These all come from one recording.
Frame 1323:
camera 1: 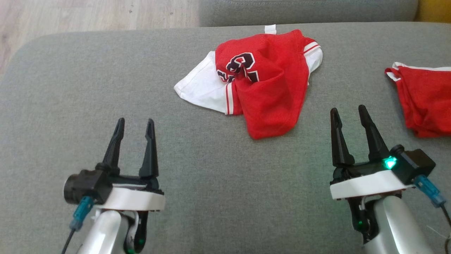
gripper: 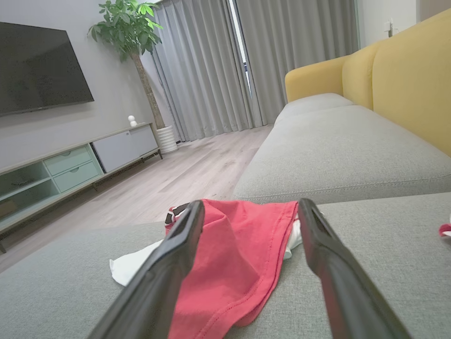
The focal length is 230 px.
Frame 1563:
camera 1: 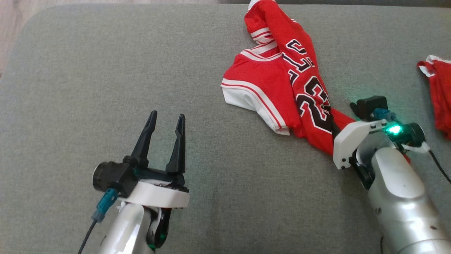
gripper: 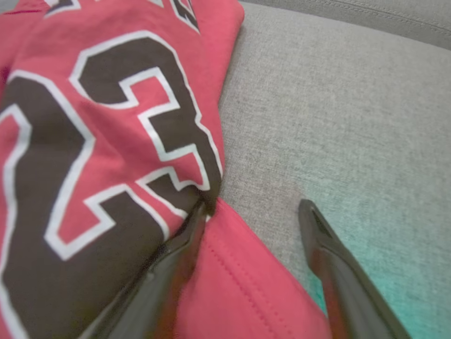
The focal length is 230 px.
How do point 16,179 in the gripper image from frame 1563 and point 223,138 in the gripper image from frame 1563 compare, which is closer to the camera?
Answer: Point 16,179 in the gripper image from frame 1563 sits closer.
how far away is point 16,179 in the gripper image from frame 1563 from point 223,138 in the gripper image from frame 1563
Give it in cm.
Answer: roughly 8 cm
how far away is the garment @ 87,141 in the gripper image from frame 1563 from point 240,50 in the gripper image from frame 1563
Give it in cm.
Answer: They're about 13 cm apart.
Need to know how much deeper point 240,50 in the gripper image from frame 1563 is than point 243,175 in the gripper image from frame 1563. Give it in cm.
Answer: Approximately 6 cm.
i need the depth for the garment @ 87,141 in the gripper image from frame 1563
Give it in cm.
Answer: 8 cm.
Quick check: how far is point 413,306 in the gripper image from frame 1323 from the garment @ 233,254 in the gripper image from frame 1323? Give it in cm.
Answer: ~17 cm
